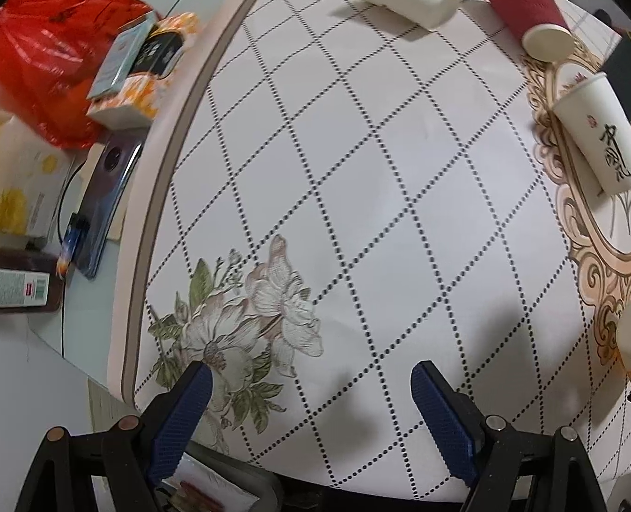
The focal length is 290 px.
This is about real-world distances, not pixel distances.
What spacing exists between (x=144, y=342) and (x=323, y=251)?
0.18m

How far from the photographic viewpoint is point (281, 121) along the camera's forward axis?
217 mm

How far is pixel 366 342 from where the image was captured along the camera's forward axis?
183 millimetres

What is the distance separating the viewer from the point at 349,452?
0.17m

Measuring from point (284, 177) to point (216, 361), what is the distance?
15.1 centimetres

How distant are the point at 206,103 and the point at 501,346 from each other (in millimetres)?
325

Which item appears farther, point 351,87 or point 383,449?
point 351,87

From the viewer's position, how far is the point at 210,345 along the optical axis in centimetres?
20.6

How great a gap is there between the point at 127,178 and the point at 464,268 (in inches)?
12.47

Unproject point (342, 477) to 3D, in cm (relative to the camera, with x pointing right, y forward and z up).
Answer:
(2.2, 17.1, -16.7)

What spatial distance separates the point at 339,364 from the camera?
18.5 centimetres

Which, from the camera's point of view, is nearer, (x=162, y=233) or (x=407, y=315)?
(x=407, y=315)

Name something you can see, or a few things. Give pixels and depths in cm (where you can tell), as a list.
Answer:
- red bag (55, 55)
- red cup (525, 10)
- patterned tablecloth (355, 200): 19.7 cm
- phone (107, 191): 24.6 cm

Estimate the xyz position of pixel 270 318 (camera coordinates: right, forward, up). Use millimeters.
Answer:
(-32, 198, -44)

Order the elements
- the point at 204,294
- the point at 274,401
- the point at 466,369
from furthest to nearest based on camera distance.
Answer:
the point at 204,294 → the point at 274,401 → the point at 466,369

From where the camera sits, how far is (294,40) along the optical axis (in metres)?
0.23

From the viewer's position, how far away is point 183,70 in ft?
0.78

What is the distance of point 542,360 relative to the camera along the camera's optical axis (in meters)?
0.15
